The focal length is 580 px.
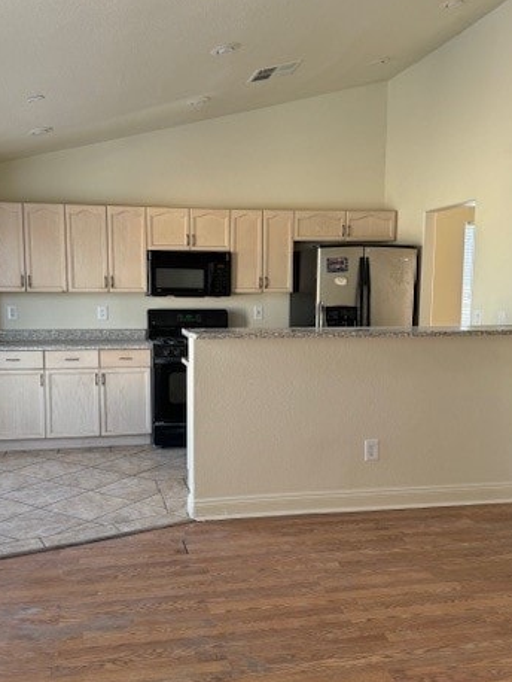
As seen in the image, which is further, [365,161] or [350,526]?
[365,161]

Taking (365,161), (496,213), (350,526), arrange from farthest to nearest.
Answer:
(365,161) → (496,213) → (350,526)

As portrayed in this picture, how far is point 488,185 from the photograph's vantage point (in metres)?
4.44

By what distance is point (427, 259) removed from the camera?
17.8 feet

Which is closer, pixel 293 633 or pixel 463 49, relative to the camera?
pixel 293 633

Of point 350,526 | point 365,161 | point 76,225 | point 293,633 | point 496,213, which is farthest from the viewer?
point 365,161

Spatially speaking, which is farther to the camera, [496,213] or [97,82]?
[496,213]

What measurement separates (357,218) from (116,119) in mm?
2418

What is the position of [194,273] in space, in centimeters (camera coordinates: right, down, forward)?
(-58, -62, 542)

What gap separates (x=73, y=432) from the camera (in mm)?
5030

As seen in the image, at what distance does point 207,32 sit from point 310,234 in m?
2.58

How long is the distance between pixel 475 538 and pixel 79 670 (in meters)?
2.26

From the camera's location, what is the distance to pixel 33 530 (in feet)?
10.7

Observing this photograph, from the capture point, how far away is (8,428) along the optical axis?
490 centimetres

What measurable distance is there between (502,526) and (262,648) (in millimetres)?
1922

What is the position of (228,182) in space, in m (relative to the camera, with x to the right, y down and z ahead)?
(-0.27, -1.54, 5.74)

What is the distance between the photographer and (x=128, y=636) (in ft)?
7.44

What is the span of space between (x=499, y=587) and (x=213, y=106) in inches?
167

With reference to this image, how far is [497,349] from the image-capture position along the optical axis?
3839mm

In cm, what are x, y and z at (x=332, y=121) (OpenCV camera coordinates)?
(75, -218, 595)

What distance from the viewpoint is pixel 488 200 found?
14.6 feet

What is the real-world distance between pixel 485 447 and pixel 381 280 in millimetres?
1934

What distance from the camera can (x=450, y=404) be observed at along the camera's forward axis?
3.79 meters
